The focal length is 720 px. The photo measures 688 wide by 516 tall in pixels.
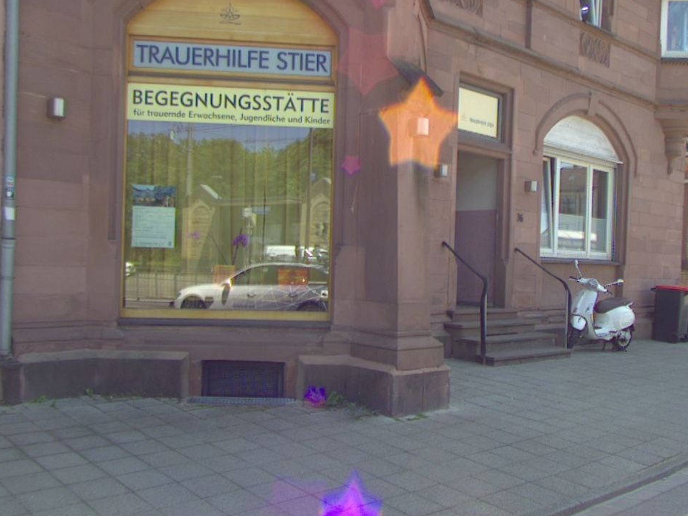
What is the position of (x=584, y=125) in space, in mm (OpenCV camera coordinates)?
(4298, -2283, 12939)

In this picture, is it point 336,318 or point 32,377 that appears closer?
point 32,377

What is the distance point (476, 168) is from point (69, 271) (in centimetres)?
710

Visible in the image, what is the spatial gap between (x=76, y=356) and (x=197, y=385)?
1.13 meters

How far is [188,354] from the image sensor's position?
6712mm

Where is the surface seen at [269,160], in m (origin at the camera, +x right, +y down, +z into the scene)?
(-0.81, -1.00, 7.63)

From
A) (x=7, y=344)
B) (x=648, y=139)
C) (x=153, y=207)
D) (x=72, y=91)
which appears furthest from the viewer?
(x=648, y=139)

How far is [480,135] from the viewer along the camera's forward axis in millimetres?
10848

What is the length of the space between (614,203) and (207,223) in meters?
9.24

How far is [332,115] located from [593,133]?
7530 mm

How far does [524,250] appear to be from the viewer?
11327 millimetres

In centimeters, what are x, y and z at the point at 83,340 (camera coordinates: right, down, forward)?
(-244, 74, 663)

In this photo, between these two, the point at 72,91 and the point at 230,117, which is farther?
the point at 230,117

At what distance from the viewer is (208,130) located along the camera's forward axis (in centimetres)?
754

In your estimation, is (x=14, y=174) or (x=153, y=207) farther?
(x=153, y=207)

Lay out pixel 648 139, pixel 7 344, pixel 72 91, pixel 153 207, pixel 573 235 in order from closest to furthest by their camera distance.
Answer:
pixel 7 344 → pixel 72 91 → pixel 153 207 → pixel 573 235 → pixel 648 139

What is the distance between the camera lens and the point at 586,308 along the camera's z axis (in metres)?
11.3

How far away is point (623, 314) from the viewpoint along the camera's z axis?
1169cm

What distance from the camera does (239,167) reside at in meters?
7.48

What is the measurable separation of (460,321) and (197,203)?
13.9 ft

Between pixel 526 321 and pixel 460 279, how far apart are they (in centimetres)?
150

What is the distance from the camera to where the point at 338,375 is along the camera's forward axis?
6.78 m

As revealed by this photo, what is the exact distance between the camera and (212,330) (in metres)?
6.95
